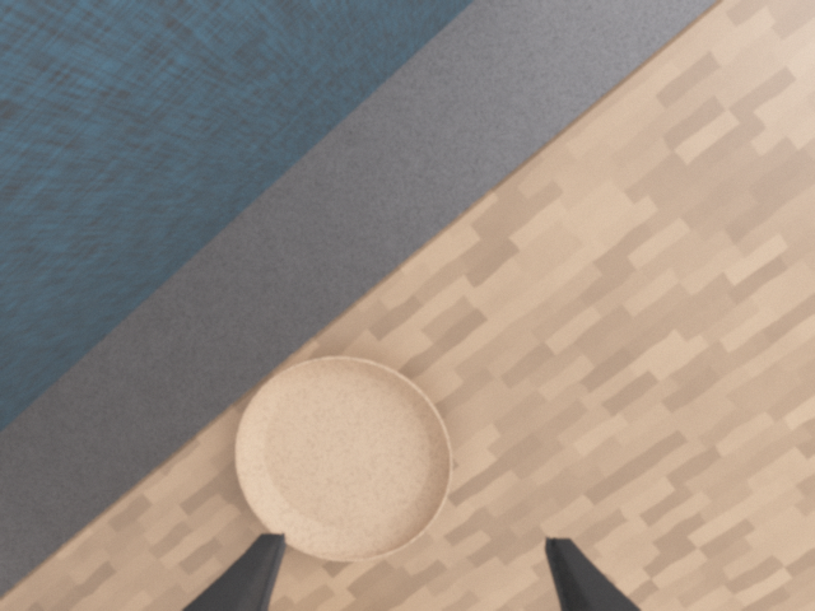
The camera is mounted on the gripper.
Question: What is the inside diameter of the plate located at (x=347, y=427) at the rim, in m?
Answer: 0.132 metres.

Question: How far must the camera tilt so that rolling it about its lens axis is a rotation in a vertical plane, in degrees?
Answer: 79°.

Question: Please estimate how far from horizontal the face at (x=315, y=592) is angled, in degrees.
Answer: 0°.

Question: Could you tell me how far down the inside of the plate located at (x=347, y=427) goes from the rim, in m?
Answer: 0.013 metres.

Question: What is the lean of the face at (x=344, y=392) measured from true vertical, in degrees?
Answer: 90°.

